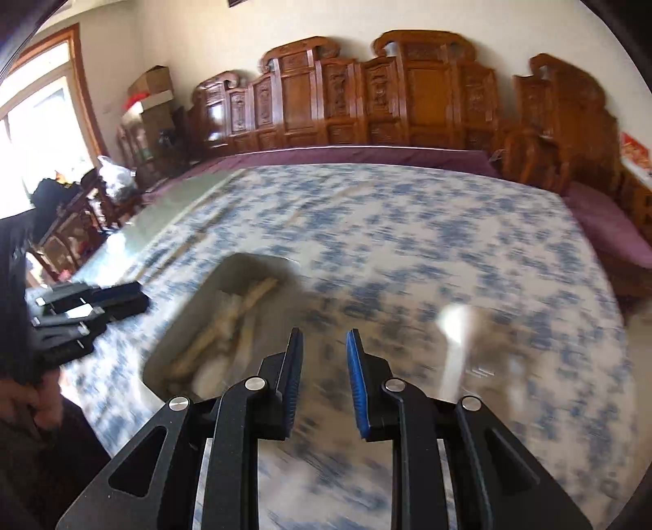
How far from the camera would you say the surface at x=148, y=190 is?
138.1 cm
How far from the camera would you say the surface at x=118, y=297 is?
15.2 cm
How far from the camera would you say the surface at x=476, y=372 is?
20.6 cm
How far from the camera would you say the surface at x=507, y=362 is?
19.0 cm
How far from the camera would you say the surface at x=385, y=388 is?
7.7 cm
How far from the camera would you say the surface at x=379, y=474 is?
15.9 cm
